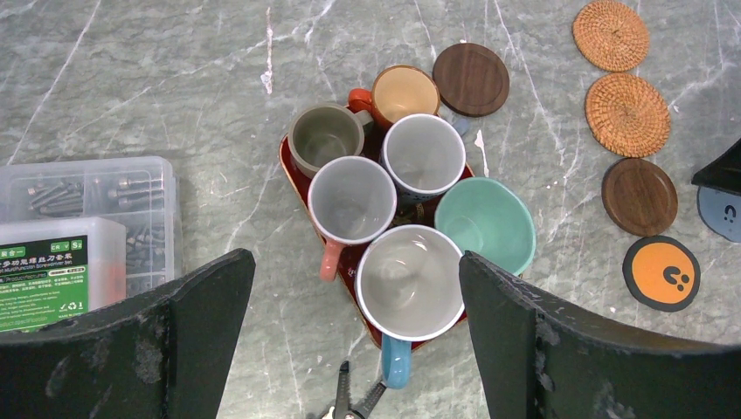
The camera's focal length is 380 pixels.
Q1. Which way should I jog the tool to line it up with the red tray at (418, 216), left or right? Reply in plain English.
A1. The red tray? right.

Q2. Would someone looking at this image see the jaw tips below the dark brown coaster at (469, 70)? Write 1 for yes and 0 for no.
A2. 1.

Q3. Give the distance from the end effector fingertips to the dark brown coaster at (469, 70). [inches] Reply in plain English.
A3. 13.7 inches.

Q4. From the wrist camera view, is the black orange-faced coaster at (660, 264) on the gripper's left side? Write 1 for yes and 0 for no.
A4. 0

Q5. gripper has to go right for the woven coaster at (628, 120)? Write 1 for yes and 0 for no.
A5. 1

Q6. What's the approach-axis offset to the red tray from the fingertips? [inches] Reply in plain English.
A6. 6.2 inches in the pointing direction.

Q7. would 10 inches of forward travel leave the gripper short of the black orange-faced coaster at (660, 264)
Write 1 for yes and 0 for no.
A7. 0

